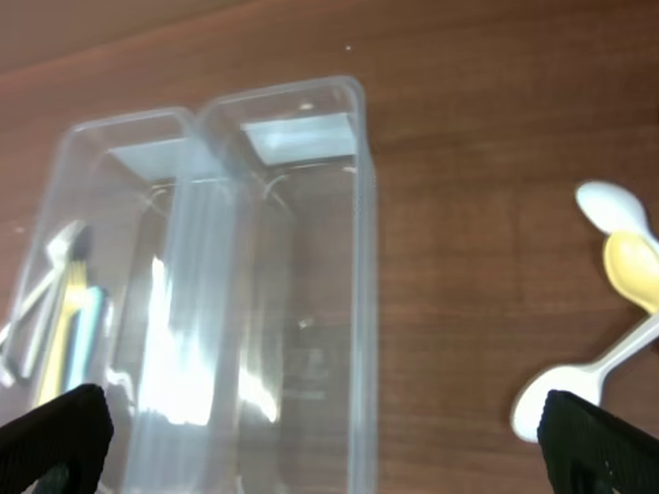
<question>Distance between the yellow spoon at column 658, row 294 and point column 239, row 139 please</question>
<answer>Somewhere around 0.328 metres.</answer>
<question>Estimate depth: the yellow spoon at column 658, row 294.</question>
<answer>Maybe 0.294 metres.</answer>
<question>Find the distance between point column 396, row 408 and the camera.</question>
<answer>Estimated at 0.323 metres.</answer>
